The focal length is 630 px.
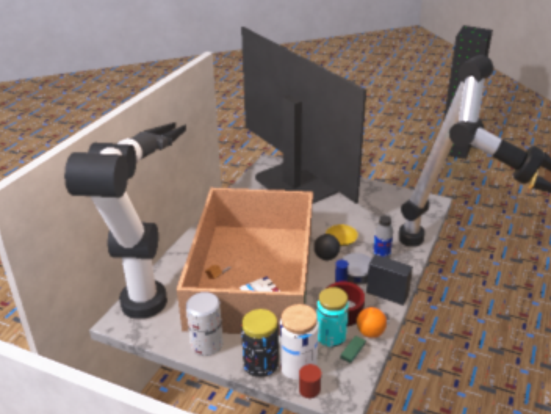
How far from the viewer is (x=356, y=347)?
131.7cm

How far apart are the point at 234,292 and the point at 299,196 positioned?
1.275ft

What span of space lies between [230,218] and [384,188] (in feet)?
1.547

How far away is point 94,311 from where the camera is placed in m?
1.692

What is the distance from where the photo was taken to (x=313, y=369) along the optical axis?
4.031 ft

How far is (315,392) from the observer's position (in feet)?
4.021

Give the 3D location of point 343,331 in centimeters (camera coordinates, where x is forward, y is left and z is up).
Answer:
(131.7, -14.3, -26.0)

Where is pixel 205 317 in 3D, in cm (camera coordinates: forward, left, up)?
(126.1, 13.5, -21.6)

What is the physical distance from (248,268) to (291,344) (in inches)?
14.42

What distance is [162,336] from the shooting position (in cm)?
137.6

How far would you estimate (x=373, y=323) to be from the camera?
4.323 feet

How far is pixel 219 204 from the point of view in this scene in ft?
5.394

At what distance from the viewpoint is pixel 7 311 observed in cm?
232.6

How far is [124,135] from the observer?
1614 millimetres

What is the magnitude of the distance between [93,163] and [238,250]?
580mm

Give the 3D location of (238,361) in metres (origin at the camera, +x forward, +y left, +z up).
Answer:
(1.313, 0.074, -0.315)

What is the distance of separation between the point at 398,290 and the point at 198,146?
84.0 centimetres
